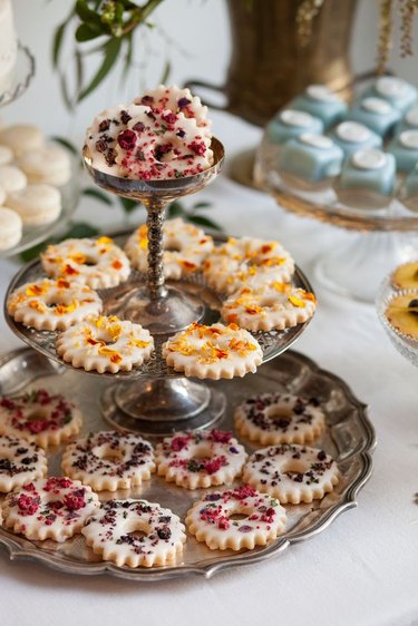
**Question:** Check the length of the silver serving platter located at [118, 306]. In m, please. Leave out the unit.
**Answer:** 0.212

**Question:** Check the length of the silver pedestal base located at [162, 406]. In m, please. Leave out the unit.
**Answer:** 0.089

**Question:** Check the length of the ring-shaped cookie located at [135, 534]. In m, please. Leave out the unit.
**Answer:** 0.064

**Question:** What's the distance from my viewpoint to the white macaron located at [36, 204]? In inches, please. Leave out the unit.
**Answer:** 52.2

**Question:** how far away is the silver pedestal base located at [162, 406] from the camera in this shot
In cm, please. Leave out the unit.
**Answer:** 120.5

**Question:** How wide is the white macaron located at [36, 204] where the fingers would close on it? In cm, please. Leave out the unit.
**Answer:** 4.2

